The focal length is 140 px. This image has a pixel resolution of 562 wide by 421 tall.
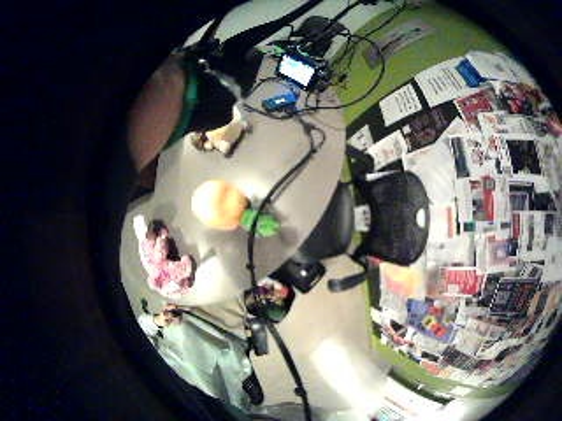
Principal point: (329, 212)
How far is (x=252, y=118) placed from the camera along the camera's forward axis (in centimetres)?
33.1

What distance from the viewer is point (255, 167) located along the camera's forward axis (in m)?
0.314

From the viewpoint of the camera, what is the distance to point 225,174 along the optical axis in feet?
0.892
